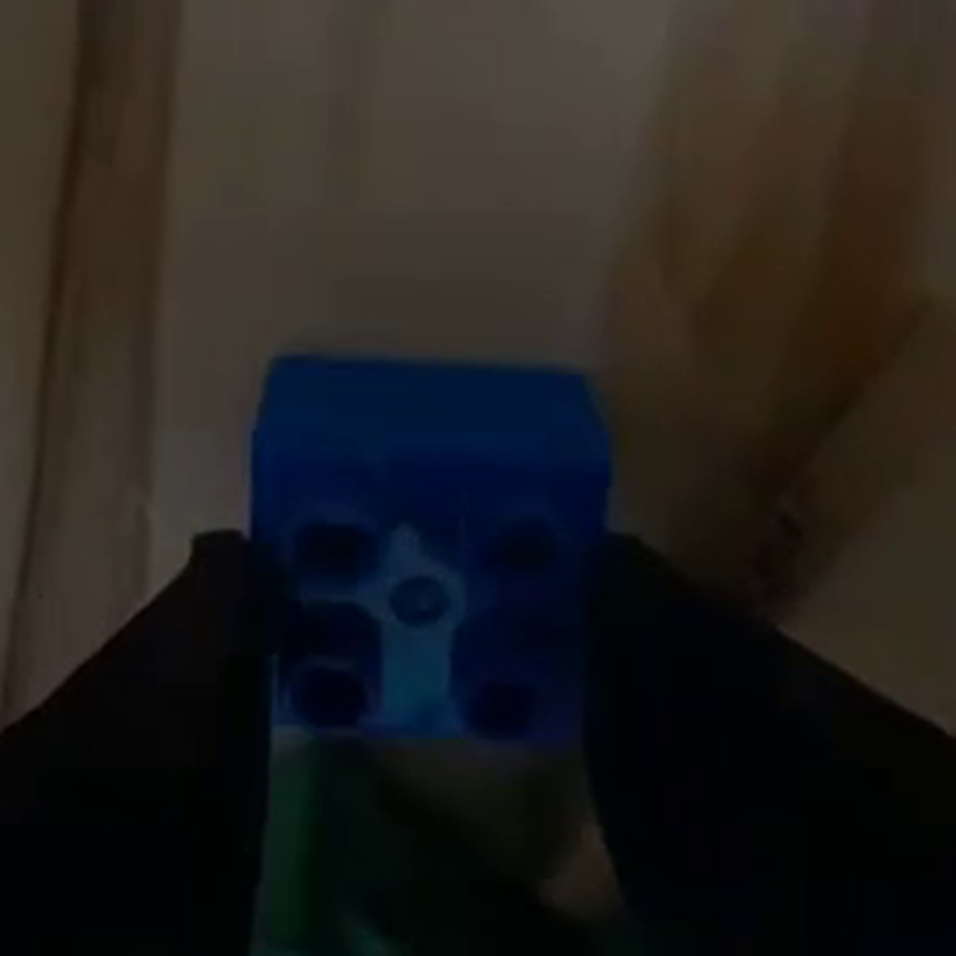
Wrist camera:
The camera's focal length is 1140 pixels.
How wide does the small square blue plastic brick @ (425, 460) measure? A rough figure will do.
I'd put it at 0.03 metres.
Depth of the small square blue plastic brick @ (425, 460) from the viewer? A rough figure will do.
Somewhere near 0.10 metres.
